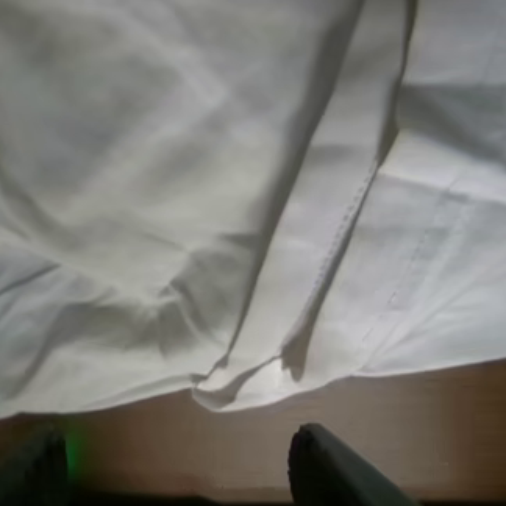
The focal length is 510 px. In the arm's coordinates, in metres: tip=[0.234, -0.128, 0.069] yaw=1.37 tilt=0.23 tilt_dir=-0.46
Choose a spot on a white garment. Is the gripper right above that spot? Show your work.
White garment: pixel (89, 242)
Going straight down, the gripper lands at: (191, 226)
Offset right in the image ~ -0.031 m
Offset up in the image ~ -0.004 m
Image right, in the arm's axes = (cos(yaw), sin(yaw)) = (cos(1.37), sin(1.37)) = (0.199, 0.980)
Image up, in the arm's axes = (-sin(yaw), cos(yaw)) = (-0.980, 0.199)
Move = offset right * image right + offset up * image up = -0.031 * (0.199, 0.980) + (-0.004) * (-0.980, 0.199) = (-0.002, -0.031) m
Goal = tip + move = (0.234, -0.128) + (-0.002, -0.031) = (0.232, -0.159) m
Length of the move = sqrt((-0.002)**2 + (-0.031)**2) = 0.031 m
Lined up (within 0.02 m)? 0.031 >= 0.02, so no
